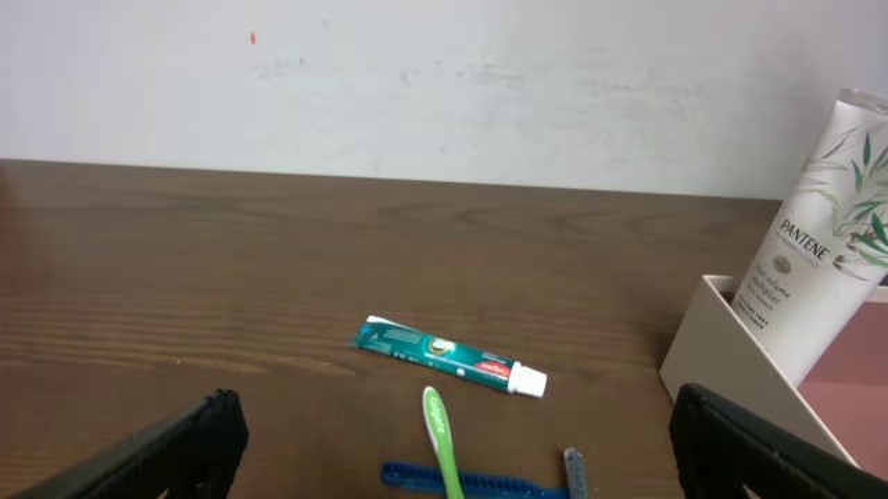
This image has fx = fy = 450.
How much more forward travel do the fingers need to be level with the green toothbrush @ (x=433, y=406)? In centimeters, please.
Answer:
13.7 centimeters
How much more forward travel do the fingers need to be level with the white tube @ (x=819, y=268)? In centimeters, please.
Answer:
12.6 centimeters
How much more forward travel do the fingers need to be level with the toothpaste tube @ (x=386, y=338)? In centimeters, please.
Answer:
20.1 centimeters
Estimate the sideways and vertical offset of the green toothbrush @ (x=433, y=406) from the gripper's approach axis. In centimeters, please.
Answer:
0.8 centimeters left / 13.7 centimeters down
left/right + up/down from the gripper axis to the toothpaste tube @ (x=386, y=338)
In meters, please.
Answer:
0.045 meters left / 0.133 meters down
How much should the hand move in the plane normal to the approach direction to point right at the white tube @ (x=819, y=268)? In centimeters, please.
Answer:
18.7 centimeters right / 3.4 centimeters down
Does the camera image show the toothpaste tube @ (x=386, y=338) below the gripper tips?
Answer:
no
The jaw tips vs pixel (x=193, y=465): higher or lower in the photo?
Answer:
higher
